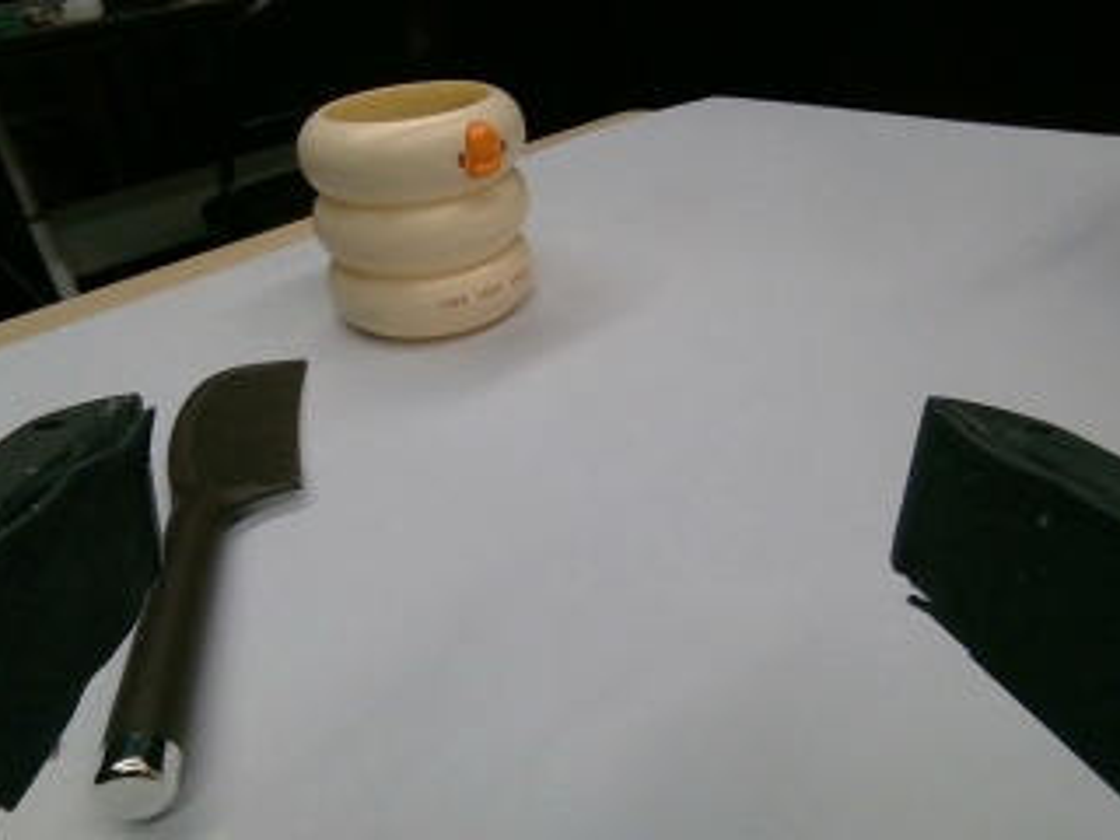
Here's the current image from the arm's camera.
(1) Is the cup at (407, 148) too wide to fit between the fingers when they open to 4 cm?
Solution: Yes
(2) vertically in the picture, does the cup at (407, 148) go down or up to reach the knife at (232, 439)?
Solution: Down
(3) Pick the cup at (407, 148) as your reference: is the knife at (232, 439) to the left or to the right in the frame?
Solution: Left
